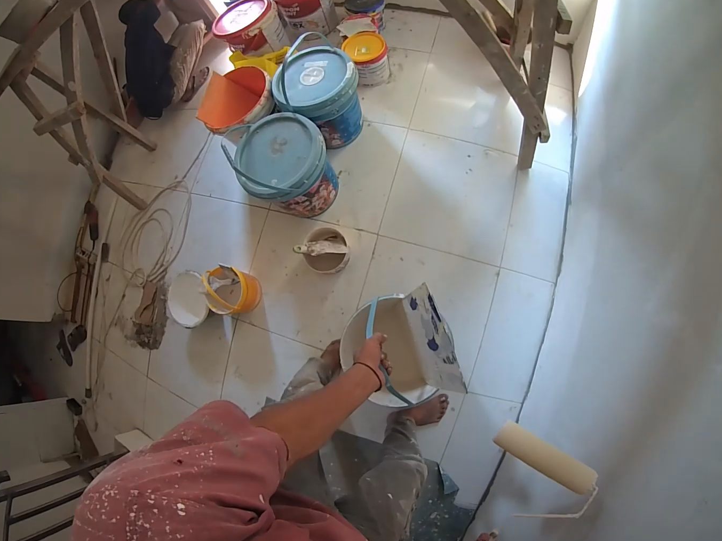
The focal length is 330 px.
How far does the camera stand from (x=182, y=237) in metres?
1.540

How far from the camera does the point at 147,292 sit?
1.552 m

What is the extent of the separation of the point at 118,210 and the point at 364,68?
1.761 metres

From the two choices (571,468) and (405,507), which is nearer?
(571,468)

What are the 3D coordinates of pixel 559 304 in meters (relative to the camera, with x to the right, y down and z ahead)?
(0.753, 0.127, 1.082)

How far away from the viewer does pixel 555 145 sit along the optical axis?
136.1 cm

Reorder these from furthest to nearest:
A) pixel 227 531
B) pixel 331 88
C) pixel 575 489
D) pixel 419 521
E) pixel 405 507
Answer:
pixel 419 521, pixel 331 88, pixel 405 507, pixel 575 489, pixel 227 531

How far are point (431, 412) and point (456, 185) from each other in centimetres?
92.3

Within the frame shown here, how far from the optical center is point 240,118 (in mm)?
1090

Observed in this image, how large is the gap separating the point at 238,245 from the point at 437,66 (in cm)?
130.3

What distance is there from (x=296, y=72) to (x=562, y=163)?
1234mm

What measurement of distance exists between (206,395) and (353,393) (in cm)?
124.8

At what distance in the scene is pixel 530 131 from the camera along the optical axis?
997 mm

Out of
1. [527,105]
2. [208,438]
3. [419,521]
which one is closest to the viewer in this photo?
[208,438]

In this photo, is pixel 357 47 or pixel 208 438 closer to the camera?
pixel 208 438

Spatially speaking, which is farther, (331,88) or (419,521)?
(419,521)

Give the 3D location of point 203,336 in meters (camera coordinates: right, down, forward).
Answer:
(-0.768, 0.316, 1.441)

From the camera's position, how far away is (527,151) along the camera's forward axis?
1.122 m

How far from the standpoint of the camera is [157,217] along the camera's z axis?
5.311 feet

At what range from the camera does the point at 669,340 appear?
412 mm

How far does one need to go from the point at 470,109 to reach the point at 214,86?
45.20 inches

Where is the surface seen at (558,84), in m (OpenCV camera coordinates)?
(1.062, -1.030, 1.339)

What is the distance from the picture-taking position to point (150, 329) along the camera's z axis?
1.510 m
